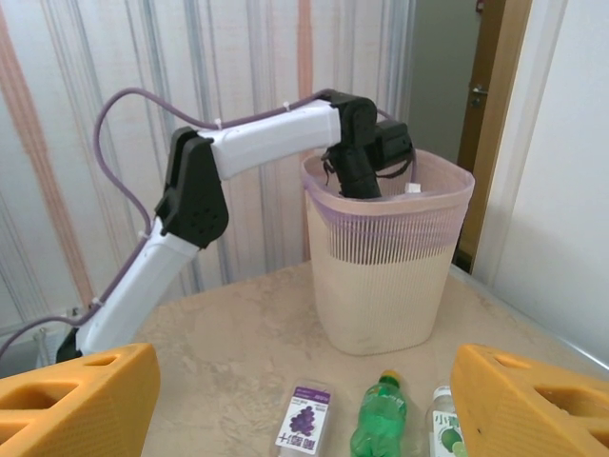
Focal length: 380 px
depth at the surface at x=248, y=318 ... 74.6cm
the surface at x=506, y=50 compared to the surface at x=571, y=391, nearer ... the surface at x=571, y=391
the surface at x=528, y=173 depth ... 75.3cm
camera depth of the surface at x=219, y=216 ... 45.7cm
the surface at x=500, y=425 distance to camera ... 7.2cm
